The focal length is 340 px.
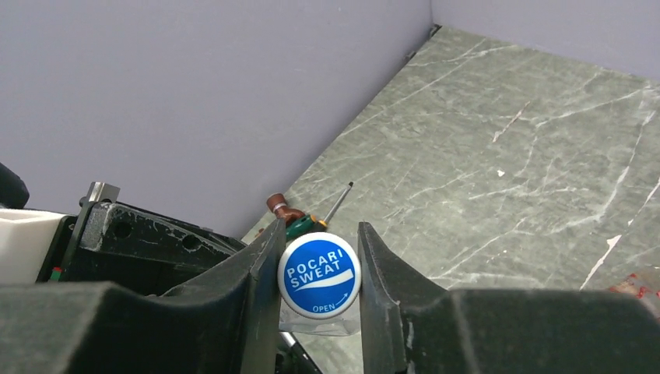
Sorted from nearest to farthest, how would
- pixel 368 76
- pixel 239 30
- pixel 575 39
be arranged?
pixel 239 30, pixel 575 39, pixel 368 76

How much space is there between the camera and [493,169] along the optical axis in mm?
575

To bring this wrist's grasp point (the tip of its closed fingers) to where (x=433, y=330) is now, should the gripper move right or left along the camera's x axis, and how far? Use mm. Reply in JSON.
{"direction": "right", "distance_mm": 18}

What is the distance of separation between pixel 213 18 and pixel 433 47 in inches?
19.30

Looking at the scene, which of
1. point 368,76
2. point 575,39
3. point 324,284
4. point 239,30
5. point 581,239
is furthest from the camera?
point 368,76

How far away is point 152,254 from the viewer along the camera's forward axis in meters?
0.161

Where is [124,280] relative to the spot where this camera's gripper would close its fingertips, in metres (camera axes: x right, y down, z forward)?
(-0.092, 0.025, 0.006)

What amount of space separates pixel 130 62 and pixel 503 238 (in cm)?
59.3

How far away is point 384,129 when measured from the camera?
0.703 metres

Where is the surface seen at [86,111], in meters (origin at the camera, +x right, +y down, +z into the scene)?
(-0.334, -0.099, 0.446)

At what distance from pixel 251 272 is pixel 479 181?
554 mm

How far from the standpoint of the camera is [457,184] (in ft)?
1.921

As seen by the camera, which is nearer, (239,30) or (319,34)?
(239,30)

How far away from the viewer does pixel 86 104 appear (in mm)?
443

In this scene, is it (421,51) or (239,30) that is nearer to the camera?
(239,30)

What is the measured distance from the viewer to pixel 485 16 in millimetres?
697

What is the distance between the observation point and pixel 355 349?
1.700ft

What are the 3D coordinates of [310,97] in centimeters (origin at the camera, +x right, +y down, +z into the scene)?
(-5.2, -17.5, 67.4)

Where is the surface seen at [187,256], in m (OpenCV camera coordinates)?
(-0.076, 0.036, 0.172)

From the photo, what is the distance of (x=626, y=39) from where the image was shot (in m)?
0.538

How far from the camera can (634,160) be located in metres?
0.499

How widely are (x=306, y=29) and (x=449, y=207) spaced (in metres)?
0.400

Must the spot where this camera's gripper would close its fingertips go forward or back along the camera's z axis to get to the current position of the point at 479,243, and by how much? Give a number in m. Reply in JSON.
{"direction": "forward", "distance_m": 0.375}

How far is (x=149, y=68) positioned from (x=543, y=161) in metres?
0.620

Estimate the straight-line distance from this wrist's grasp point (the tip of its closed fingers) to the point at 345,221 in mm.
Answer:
487

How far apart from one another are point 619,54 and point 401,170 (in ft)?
1.336

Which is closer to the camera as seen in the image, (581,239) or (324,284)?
(324,284)
